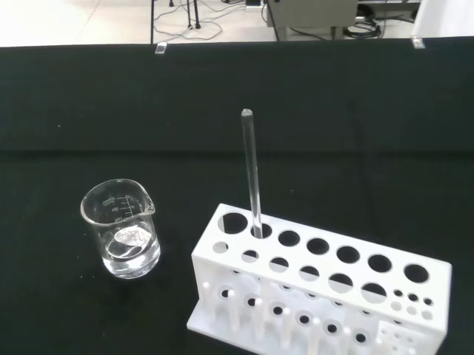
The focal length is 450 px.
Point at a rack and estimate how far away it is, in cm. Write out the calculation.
Position in the image: (319, 289)
Edge pixels: (193, 266), (446, 332)
Size in pixels = sqrt((446 - 193)^2 + (332 - 266)^2) = 261 px
Physical size: about 22.7 cm
Depth = focal length * physical size / size in pixels = 450 * 22.7 / 261 = 39.1 cm
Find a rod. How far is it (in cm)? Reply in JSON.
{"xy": [252, 174], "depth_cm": 37.6}
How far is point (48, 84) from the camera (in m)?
0.82
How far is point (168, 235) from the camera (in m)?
0.56
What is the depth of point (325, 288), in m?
0.40
